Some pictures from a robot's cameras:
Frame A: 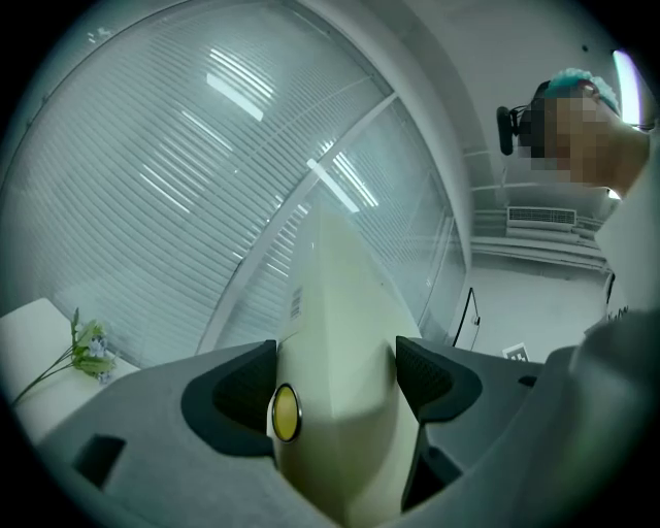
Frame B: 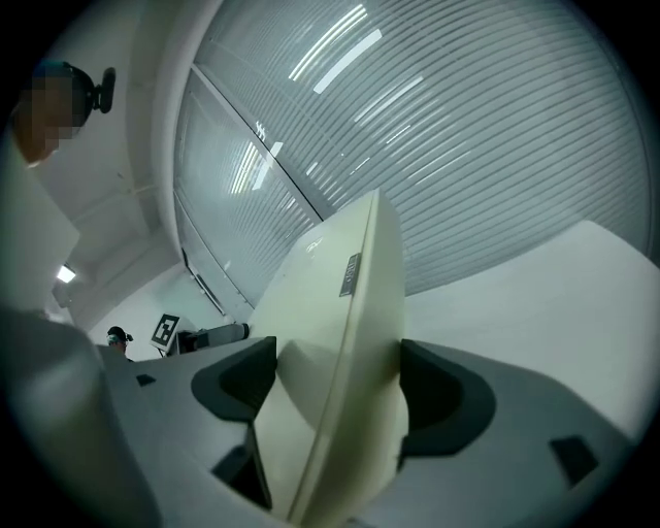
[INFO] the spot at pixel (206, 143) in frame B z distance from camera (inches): 22
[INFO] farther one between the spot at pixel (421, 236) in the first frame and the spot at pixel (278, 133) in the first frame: spot at pixel (421, 236) in the first frame
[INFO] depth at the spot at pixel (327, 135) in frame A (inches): 18
